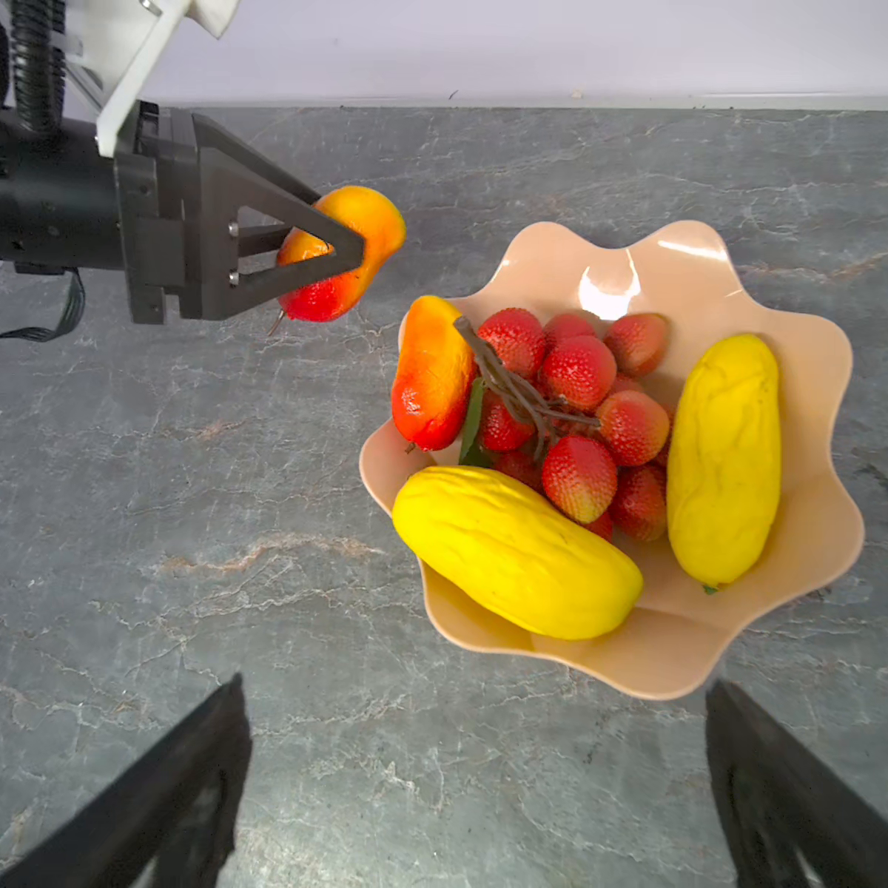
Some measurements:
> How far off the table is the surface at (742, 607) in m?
Roughly 0.050 metres.
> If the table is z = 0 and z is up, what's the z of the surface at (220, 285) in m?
Roughly 0.161 metres.
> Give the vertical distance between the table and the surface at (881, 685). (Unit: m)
Roughly 0.000 metres.
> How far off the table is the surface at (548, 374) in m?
Roughly 0.079 metres.
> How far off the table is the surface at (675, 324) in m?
Roughly 0.030 metres.
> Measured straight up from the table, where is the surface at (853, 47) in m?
Roughly 0.021 metres.
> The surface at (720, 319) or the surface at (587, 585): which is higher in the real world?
The surface at (587, 585).
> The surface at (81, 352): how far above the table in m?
Roughly 0.000 metres.
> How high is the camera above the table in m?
Roughly 0.306 metres.
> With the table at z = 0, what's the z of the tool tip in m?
Roughly 0.202 metres.
